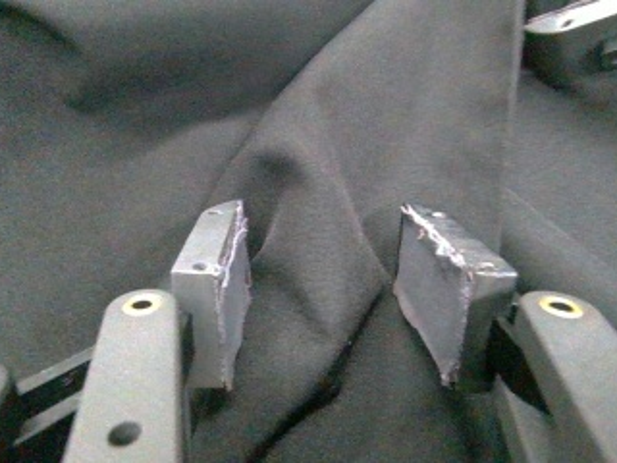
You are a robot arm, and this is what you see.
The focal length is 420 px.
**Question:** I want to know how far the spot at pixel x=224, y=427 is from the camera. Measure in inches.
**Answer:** 3.9 in.

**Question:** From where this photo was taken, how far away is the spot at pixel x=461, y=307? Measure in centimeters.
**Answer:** 7.9 cm.

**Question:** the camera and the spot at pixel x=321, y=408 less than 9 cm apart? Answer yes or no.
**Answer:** No.

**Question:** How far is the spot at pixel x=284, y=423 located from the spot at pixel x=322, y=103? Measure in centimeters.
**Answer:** 10.2 cm.

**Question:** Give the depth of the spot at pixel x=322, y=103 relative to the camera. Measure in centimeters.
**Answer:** 14.6 cm.

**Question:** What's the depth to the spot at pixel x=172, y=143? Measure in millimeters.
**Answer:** 155 mm.

